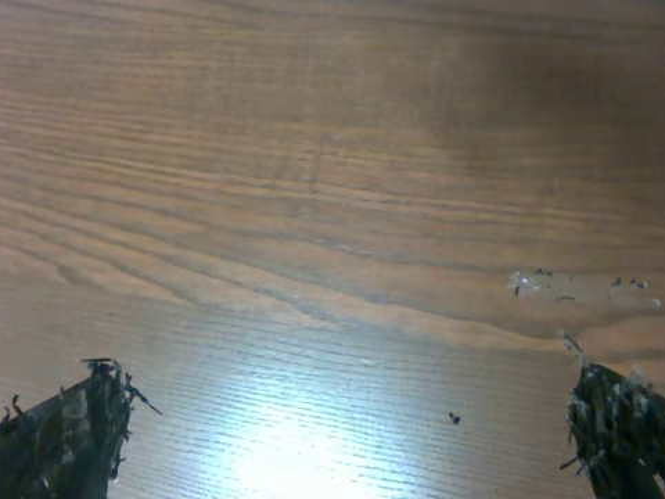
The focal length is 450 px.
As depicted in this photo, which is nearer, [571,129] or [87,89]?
[571,129]

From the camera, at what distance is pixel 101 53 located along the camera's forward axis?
32.1 cm

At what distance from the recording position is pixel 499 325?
0.266 metres

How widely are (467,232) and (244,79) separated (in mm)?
176

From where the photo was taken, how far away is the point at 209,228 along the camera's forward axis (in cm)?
30.3

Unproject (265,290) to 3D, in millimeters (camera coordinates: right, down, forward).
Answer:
(-44, 27, 295)

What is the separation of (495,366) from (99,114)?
0.316 meters

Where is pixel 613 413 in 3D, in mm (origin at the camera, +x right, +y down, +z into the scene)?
(51, 30, 81)

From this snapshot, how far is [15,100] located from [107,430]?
344mm

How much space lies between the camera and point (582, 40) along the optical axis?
25.9cm

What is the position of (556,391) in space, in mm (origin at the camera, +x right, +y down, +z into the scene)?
(131, 83, 260)

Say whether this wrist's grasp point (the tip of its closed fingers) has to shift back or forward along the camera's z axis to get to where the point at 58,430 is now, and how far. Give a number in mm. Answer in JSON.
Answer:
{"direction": "back", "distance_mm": 20}

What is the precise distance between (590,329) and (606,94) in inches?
5.36

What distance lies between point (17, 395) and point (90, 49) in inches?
10.17

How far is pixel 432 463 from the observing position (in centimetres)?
27.3

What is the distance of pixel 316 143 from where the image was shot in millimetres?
290

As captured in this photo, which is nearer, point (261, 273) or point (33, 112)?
point (261, 273)

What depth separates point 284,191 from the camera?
0.293 m

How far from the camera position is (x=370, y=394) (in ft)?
0.920

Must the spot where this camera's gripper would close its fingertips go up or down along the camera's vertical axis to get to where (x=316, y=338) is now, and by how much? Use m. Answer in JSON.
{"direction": "down", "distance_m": 0.023}

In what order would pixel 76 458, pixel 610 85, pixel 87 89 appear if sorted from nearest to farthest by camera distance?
pixel 76 458 → pixel 610 85 → pixel 87 89

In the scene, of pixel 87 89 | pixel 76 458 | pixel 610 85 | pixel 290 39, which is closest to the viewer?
pixel 76 458

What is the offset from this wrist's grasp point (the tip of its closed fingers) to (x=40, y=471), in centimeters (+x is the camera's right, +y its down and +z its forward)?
(-4.8, 0.2, -2.2)

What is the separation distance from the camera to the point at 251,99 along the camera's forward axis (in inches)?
11.75

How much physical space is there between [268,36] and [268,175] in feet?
0.303

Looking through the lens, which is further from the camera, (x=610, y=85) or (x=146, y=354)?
(x=146, y=354)

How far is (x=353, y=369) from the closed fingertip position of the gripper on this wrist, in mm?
193
